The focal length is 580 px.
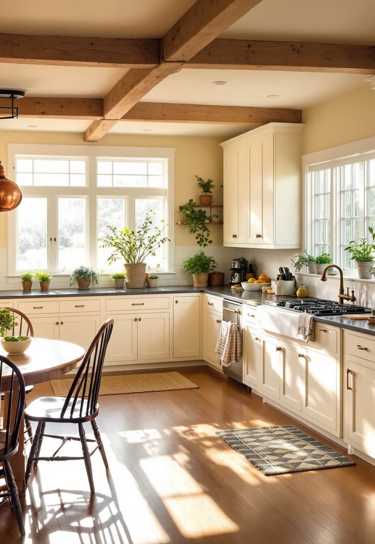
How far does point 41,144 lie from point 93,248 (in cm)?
133

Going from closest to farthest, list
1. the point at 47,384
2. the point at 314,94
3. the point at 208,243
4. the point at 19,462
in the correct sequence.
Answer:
the point at 19,462, the point at 314,94, the point at 47,384, the point at 208,243

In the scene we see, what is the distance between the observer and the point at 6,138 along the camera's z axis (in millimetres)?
6570

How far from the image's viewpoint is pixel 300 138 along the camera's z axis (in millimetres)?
5699

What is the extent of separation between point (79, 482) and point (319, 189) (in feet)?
11.3

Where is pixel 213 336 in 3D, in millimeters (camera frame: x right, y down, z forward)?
(287, 708, 6336)

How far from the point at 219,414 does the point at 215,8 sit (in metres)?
3.24

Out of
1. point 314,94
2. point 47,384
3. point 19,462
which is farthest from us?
point 47,384

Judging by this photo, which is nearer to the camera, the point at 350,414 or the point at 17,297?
the point at 350,414

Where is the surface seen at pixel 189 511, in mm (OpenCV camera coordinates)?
(13, 1291, 3129)

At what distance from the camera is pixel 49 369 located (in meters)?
3.24

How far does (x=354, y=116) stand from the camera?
4.84 meters

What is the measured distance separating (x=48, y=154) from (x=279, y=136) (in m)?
2.71

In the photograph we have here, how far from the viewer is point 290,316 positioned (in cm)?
449

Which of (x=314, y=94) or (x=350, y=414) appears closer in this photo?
(x=350, y=414)

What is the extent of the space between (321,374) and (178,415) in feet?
4.38

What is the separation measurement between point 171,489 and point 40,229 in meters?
4.14

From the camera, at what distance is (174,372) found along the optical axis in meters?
6.46

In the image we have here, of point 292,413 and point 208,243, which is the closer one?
point 292,413

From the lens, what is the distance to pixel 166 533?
9.45 ft

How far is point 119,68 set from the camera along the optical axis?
14.0ft

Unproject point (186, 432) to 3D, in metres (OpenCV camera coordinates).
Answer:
(-0.01, 1.23, 4.43)

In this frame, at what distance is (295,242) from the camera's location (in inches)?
225
